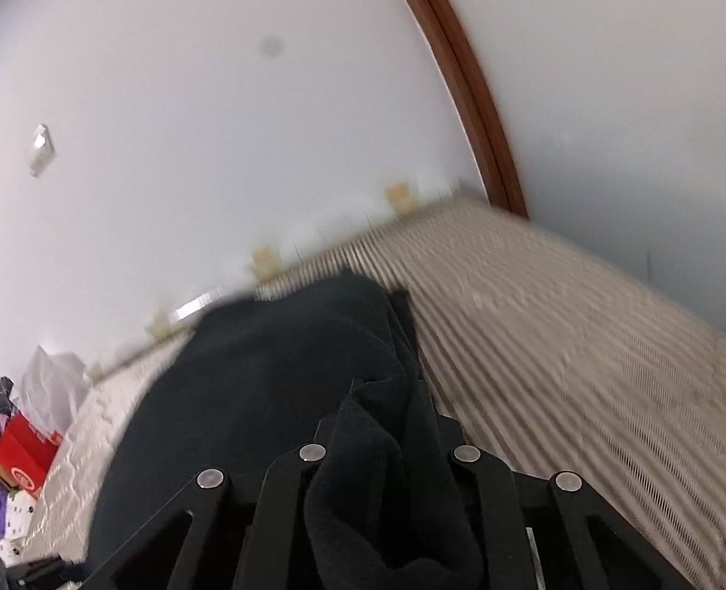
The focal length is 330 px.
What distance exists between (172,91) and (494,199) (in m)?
0.65

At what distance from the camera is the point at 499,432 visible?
159mm

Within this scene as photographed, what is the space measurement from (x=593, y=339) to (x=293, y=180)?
0.52 m

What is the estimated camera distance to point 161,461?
0.20 meters

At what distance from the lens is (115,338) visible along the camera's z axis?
0.59 m

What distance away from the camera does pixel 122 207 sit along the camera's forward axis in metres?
0.51

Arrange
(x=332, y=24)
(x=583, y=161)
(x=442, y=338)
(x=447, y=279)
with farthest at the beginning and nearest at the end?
(x=332, y=24)
(x=583, y=161)
(x=447, y=279)
(x=442, y=338)

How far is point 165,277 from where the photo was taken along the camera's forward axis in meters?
0.57

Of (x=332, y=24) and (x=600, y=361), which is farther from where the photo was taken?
(x=332, y=24)

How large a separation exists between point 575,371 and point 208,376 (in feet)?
0.94

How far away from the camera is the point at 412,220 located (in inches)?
20.96

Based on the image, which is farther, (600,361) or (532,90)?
(532,90)

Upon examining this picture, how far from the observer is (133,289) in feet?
1.86

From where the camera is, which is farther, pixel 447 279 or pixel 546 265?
pixel 447 279

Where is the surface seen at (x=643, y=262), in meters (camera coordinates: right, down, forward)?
(0.380, -0.049, 0.338)

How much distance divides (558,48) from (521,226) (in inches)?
10.31

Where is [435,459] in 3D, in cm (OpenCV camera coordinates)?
(1.7, 4.0, 7.3)

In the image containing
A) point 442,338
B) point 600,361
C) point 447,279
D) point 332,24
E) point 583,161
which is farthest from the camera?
point 332,24

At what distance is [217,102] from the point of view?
484 mm

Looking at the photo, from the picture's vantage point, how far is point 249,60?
465mm

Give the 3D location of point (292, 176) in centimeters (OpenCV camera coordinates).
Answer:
(-12.6, -20.8, 55.4)

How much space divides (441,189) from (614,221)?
29.3 centimetres

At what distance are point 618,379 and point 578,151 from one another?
384 mm
